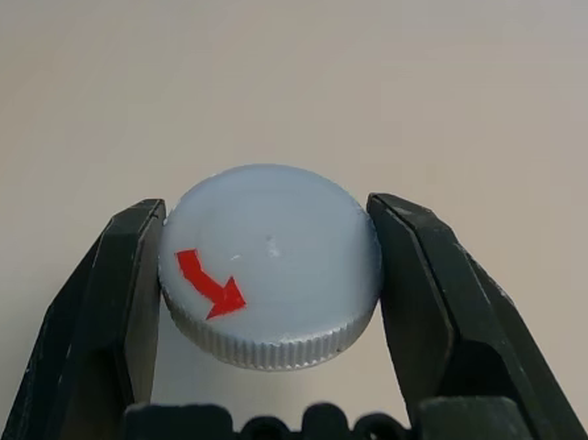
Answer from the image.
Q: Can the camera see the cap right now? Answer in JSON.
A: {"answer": true}
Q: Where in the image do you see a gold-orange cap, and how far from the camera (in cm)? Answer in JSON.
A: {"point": null, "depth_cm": null}
